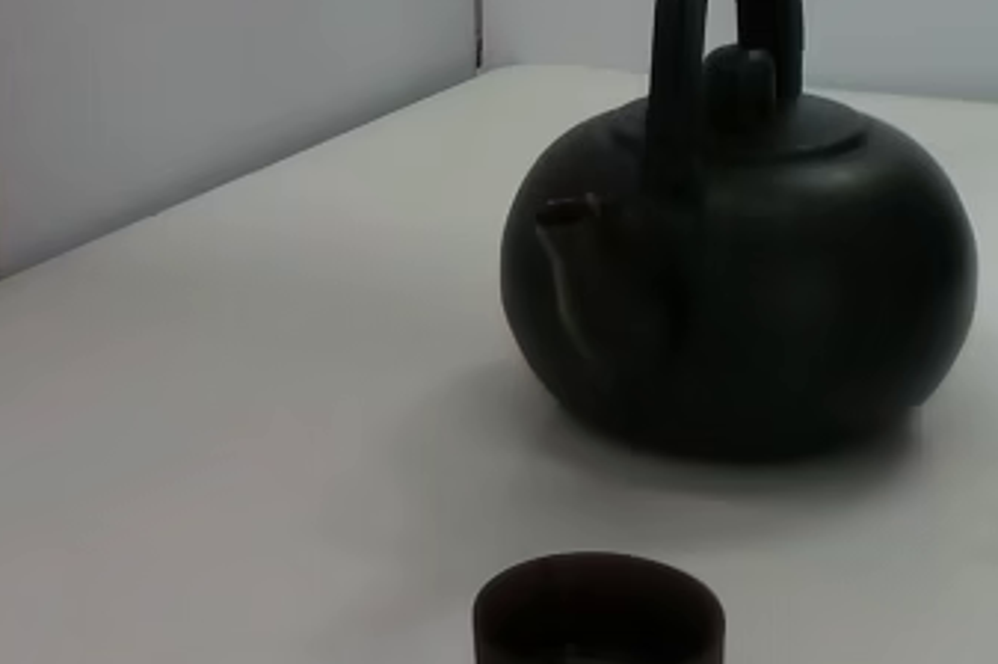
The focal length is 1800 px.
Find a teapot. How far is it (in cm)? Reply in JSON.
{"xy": [741, 259], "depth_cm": 46.7}
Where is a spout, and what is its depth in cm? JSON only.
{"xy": [608, 286], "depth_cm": 45.5}
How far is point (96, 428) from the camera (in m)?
0.539
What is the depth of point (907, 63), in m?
0.925
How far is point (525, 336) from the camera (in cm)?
51.2
